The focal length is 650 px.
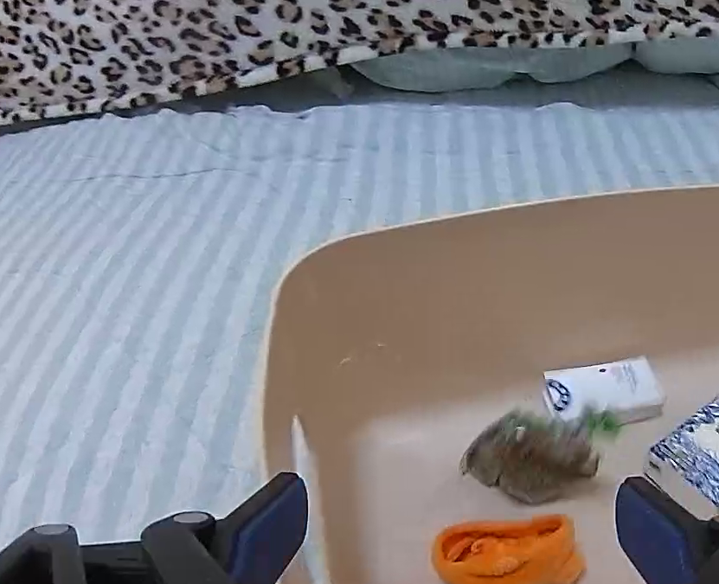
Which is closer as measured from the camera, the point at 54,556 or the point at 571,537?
the point at 54,556

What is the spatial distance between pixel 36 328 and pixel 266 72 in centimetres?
33.2

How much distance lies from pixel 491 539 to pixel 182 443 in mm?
163

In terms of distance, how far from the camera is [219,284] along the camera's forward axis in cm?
41.5

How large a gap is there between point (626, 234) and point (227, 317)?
23.3 centimetres

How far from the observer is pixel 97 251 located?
0.456 m

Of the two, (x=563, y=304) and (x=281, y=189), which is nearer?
(x=563, y=304)

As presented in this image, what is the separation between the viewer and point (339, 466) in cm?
29.2

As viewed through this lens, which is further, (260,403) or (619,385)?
(619,385)

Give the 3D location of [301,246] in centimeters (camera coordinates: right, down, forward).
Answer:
(-4.0, -3.1, 43.9)

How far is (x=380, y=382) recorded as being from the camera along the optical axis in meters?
0.307

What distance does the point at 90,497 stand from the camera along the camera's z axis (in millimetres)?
294

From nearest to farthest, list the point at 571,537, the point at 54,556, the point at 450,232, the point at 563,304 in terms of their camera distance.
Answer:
the point at 54,556 → the point at 571,537 → the point at 450,232 → the point at 563,304

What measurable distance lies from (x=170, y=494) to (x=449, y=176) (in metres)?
0.325

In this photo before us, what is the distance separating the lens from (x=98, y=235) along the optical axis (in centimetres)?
47.4

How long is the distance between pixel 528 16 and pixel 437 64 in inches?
3.94

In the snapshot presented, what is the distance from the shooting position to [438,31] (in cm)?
56.6

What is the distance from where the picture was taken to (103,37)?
0.587 meters

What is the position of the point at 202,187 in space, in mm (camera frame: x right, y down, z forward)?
(-131, -86, 518)

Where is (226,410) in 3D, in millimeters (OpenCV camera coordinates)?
(-71, 61, 332)

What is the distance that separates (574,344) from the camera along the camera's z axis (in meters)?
0.312

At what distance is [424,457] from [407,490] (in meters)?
0.020

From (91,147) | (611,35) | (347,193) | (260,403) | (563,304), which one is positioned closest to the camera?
(260,403)
